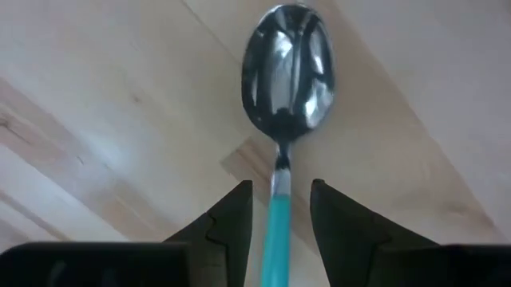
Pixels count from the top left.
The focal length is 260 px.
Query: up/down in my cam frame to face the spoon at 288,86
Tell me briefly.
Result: Up, as the camera sees it.
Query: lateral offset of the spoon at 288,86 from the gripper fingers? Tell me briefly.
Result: Approximately 0.1 cm right.
